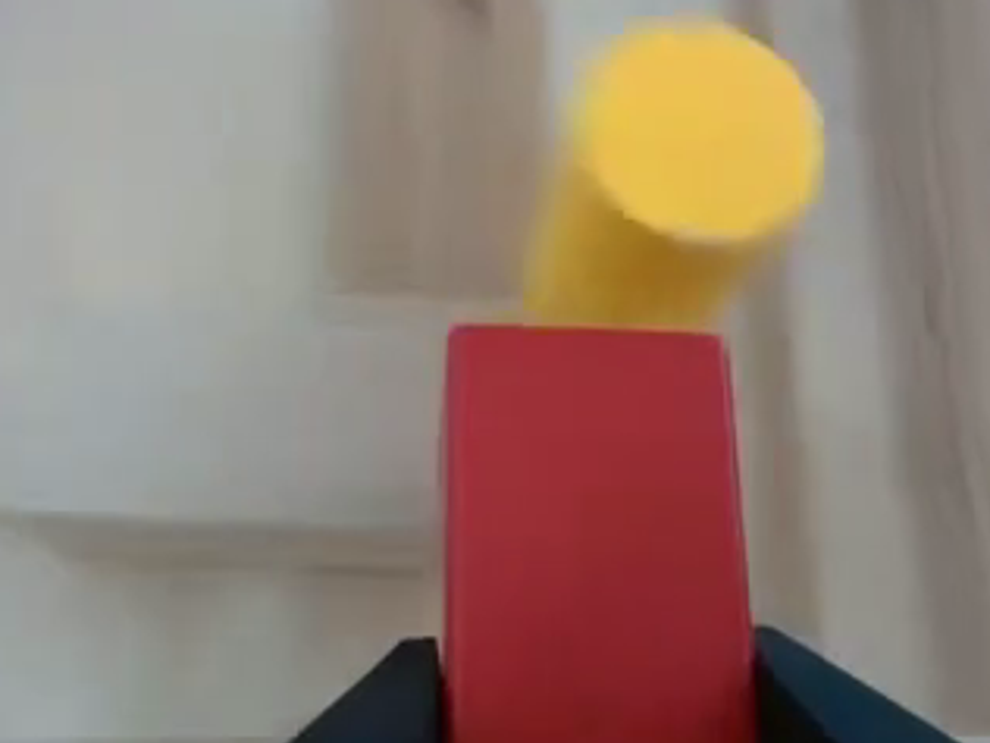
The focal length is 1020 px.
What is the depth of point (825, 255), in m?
0.185
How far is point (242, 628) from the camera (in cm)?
15.9
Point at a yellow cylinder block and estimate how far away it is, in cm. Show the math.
Location: (678, 164)
Endpoints: (566, 154), (798, 220)
Apparent span = sqrt((798 - 566)^2 + (220 - 154)^2) = 241 px
True span: about 2.8 cm
Distance from the camera = focal length * true span / apparent span = 1020 * 2.8 / 241 = 11.9 cm
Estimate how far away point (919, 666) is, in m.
0.169
